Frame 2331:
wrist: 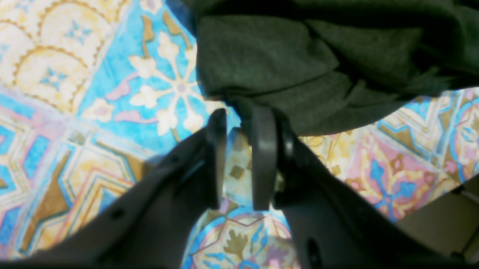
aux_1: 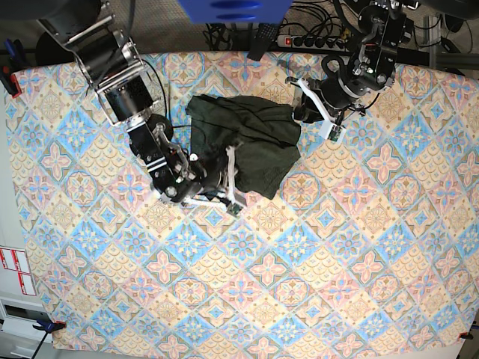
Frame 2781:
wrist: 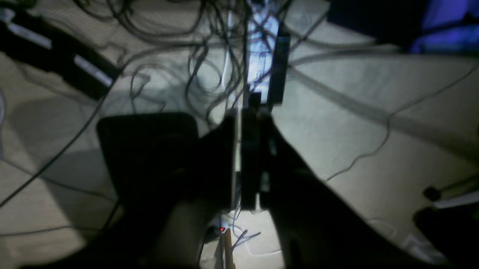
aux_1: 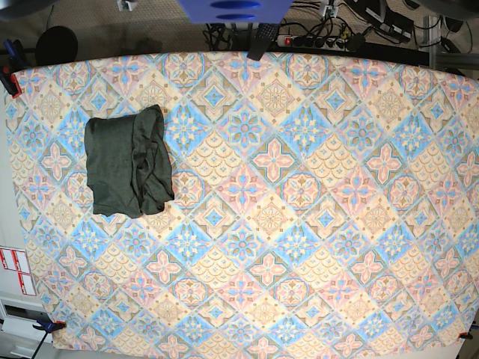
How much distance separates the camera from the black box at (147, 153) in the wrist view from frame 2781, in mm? The black box at (147, 153) in the wrist view from frame 2781 sits about 558 mm away.
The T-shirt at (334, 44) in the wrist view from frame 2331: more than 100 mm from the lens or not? yep
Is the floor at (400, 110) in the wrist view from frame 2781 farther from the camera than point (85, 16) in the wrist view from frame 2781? yep
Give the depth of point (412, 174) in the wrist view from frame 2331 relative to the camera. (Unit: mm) Maybe 189 mm.
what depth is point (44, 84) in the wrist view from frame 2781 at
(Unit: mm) 523 mm.
